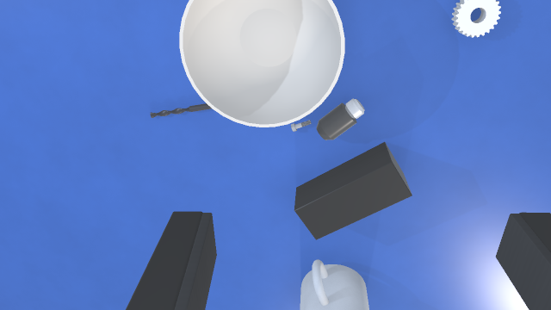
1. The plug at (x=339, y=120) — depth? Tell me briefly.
Relative to the camera, the plug at (x=339, y=120) sits at a depth of 40.2 cm.
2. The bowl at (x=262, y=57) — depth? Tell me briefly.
Relative to the camera, the bowl at (x=262, y=57) sits at a depth of 40.2 cm.
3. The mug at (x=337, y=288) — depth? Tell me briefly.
Relative to the camera, the mug at (x=337, y=288) sits at a depth of 47.6 cm.
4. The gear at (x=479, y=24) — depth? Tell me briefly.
Relative to the camera, the gear at (x=479, y=24) sits at a depth of 36.3 cm.
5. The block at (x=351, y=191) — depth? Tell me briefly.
Relative to the camera, the block at (x=351, y=191) sits at a depth of 40.8 cm.
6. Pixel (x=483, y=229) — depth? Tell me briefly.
Relative to the camera, pixel (x=483, y=229) sits at a depth of 47.0 cm.
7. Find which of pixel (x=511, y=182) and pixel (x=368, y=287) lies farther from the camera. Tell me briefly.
Ranking pixel (x=511, y=182) and pixel (x=368, y=287) by depth, the farther comes out as pixel (x=368, y=287).
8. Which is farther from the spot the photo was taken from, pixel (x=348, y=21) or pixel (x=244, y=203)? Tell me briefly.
Comparing pixel (x=348, y=21) with pixel (x=244, y=203), the object at greater depth is pixel (x=244, y=203).
